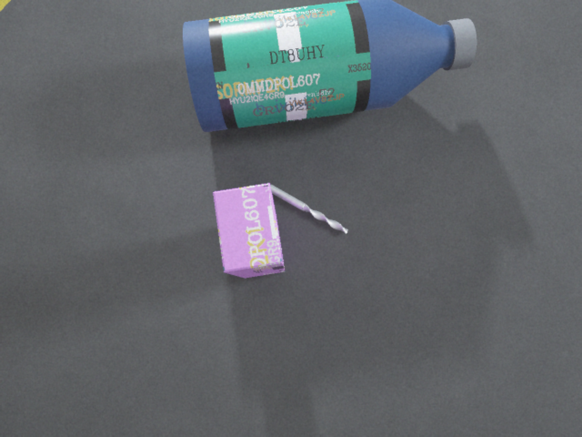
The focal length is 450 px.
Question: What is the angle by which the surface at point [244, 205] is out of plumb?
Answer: 90°

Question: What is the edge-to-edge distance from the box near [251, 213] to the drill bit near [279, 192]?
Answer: 1.2 cm

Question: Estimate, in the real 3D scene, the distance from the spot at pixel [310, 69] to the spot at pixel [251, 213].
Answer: 10.0 cm

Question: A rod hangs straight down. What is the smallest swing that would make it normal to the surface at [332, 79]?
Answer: 45°

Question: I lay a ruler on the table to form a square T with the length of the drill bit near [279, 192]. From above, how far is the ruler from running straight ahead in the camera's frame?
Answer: 30°

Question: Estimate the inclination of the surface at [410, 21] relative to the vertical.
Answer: 58°

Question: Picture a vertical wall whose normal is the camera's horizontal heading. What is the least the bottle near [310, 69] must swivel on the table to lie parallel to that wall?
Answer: 8°

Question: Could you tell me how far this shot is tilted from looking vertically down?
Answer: 9°

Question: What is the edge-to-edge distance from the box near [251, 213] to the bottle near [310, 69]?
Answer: 5.5 cm

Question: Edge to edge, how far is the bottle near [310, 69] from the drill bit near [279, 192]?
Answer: 4.0 cm

